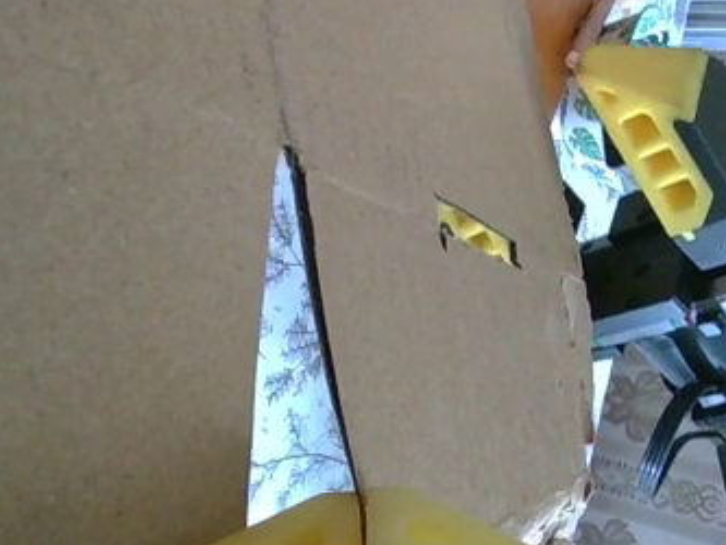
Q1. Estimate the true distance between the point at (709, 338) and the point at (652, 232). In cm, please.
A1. 4.3 cm

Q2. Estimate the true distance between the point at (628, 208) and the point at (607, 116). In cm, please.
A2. 7.8 cm

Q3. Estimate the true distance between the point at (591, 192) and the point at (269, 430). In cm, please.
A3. 38.7 cm

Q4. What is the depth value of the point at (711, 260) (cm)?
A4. 26.3 cm

